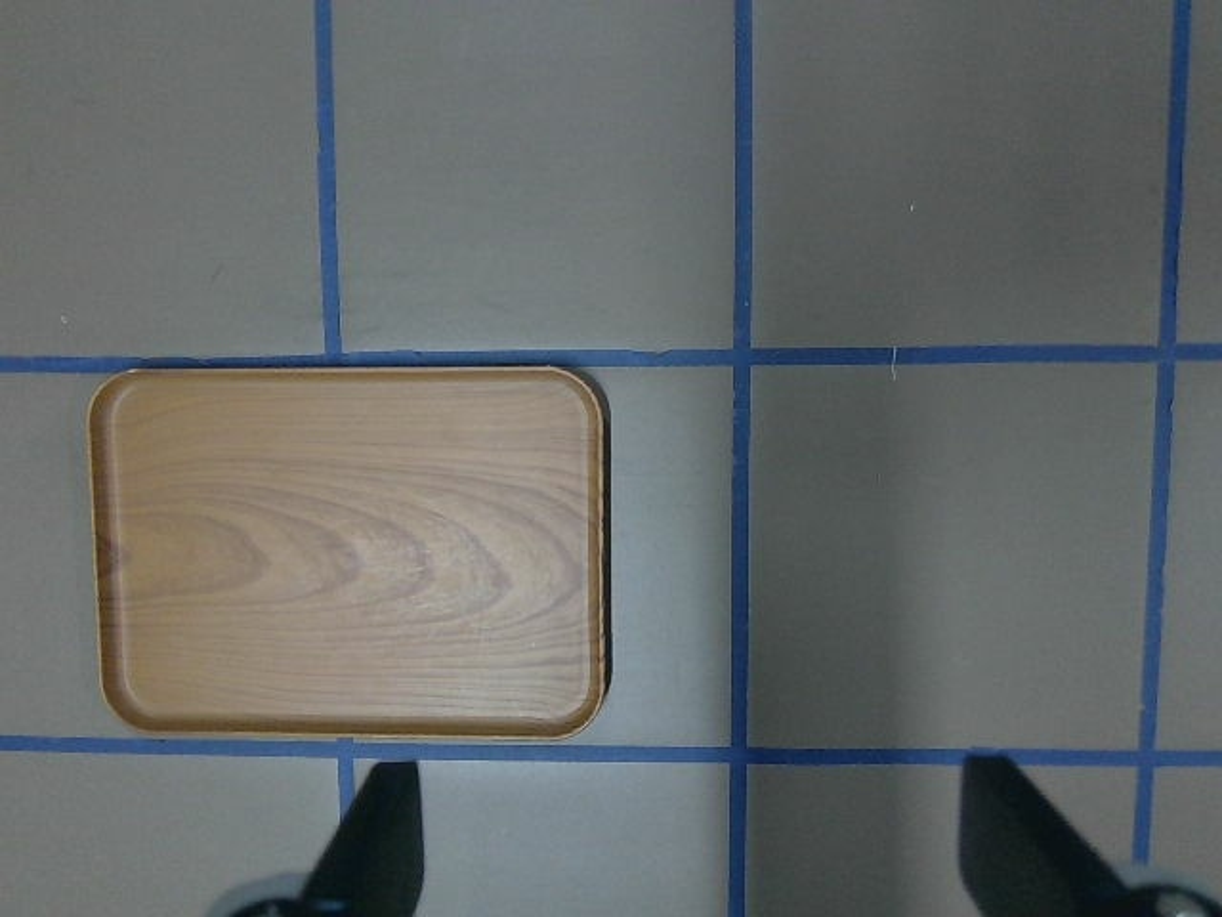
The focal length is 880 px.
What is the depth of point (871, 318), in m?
0.510
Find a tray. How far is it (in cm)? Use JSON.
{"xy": [346, 553], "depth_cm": 53.5}
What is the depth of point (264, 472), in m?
0.533
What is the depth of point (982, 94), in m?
0.497
